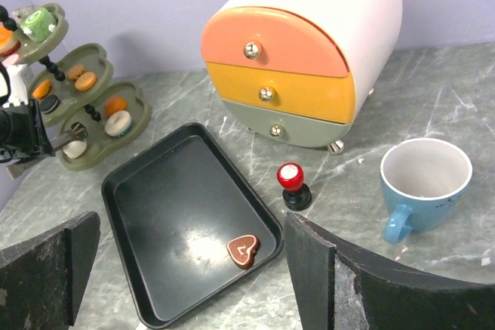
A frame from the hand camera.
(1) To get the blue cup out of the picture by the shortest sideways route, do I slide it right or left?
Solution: Right.
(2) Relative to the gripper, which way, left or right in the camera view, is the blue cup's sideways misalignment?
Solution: Right.
